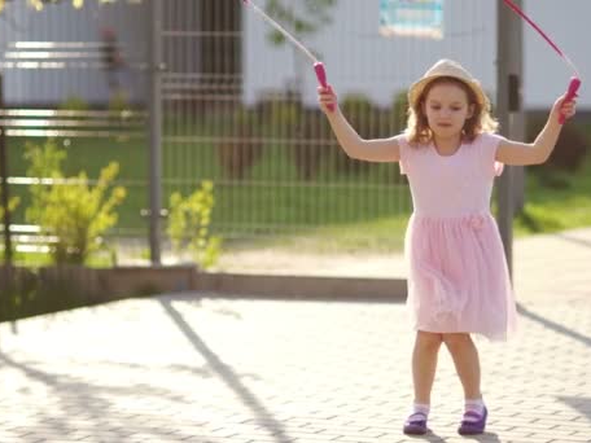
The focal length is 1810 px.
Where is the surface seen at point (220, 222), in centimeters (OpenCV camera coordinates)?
(-62, 1, 1495)

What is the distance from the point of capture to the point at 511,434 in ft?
23.7

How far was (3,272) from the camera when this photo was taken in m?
12.9

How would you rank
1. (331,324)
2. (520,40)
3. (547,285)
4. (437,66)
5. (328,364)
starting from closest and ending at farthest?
(437,66), (328,364), (331,324), (547,285), (520,40)

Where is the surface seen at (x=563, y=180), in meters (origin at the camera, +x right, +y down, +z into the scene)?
(4.11, -0.63, 27.72)

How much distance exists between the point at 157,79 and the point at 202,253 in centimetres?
135

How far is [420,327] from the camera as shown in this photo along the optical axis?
24.0ft

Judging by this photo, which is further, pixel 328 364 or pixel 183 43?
pixel 183 43

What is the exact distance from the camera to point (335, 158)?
13638mm

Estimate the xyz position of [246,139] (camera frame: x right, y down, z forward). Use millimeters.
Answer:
(-359, -608, 13349)

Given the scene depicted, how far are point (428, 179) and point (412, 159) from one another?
104 millimetres

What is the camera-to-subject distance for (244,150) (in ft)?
46.6

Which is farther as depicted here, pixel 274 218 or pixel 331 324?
pixel 274 218

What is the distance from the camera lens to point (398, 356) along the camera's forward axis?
961 centimetres

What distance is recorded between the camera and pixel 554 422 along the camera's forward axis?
24.5ft

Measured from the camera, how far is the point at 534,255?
1577cm

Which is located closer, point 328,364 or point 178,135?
point 328,364

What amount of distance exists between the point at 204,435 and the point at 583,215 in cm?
1445

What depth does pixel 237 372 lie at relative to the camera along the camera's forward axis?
9.00 metres

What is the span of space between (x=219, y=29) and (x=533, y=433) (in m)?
6.53

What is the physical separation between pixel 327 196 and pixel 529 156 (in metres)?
9.47

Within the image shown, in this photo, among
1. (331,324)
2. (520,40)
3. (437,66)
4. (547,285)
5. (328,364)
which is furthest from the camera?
(520,40)

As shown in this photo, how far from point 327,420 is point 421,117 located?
4.37 feet
